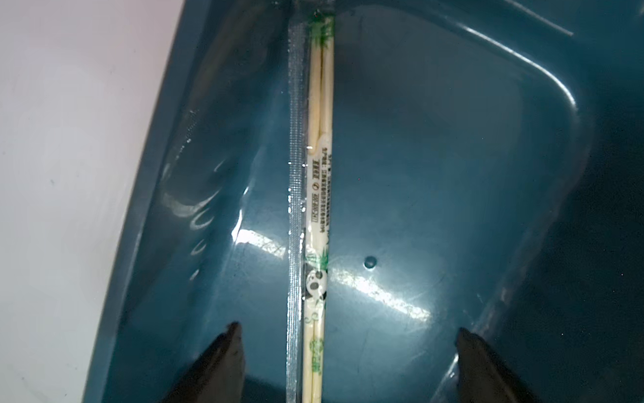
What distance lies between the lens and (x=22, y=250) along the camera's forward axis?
0.171 meters

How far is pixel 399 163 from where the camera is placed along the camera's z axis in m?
0.144

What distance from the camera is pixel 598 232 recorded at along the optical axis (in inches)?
4.96

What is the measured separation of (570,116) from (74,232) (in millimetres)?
231

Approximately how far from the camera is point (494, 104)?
0.133 m

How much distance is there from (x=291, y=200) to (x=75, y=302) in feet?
0.398

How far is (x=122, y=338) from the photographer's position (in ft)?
0.342

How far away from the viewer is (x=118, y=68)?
0.455ft

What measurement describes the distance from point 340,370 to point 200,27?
166 millimetres

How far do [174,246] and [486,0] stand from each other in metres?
0.139

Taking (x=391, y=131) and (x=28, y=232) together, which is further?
(x=28, y=232)

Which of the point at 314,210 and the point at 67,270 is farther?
the point at 67,270

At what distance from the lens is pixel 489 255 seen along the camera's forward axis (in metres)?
0.157

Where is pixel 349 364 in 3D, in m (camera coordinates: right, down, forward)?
(0.015, 0.079, 0.181)

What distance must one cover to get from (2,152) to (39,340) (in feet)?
0.306

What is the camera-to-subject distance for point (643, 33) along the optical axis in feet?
0.277

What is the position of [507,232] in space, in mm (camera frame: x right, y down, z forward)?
(88, 13, 153)

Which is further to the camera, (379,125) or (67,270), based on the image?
(67,270)

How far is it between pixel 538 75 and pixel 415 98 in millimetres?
52

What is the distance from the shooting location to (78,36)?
0.136 metres

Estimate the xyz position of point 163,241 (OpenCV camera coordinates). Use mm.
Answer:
(-48, 11, 106)
